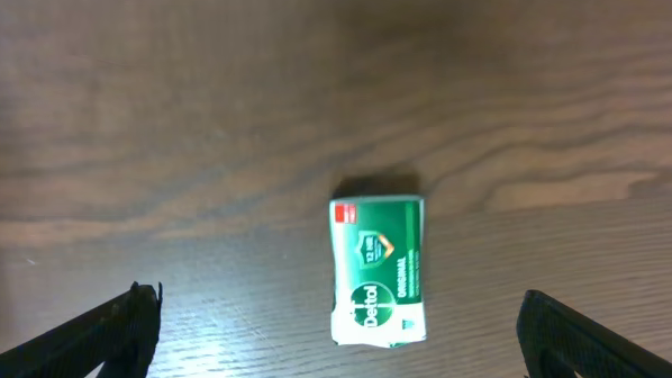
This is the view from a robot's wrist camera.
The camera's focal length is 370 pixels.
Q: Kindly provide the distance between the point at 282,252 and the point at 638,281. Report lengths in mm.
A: 249 mm
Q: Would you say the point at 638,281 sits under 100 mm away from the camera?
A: No
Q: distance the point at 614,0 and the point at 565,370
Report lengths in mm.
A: 275 mm
